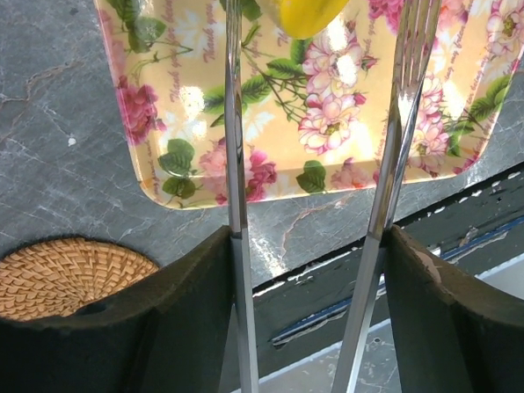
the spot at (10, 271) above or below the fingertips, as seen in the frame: below
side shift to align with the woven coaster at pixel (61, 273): 14.8 centimetres left
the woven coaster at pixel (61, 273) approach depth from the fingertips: 2.1 centimetres
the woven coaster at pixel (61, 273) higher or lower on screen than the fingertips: lower
